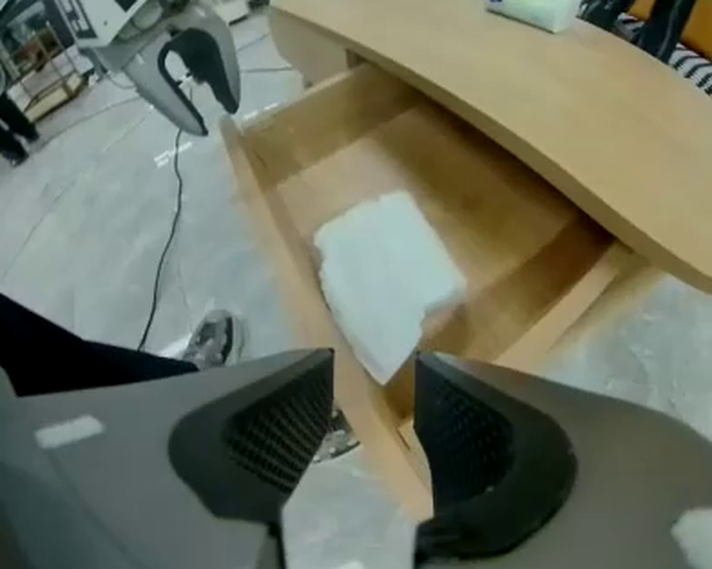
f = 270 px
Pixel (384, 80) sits 27.1 centimetres from the camera.
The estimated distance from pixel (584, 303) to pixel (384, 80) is 31.2 centimetres.
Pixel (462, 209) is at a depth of 24.5 centimetres.
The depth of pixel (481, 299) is 21.6 centimetres.
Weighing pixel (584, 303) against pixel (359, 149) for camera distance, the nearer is pixel (584, 303).
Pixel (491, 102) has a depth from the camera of 15.8 centimetres.
